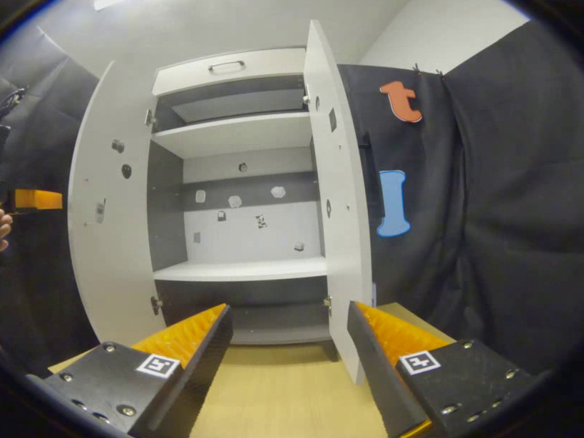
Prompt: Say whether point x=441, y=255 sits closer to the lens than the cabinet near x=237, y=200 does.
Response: No.

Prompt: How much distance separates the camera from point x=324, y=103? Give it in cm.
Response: Around 39.7 cm.

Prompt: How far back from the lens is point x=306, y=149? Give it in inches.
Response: Around 33.2 in.

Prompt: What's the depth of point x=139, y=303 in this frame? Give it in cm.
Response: Around 45.4 cm.

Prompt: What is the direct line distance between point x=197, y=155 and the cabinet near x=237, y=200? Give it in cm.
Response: Around 25.1 cm.

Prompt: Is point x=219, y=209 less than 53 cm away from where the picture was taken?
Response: No.

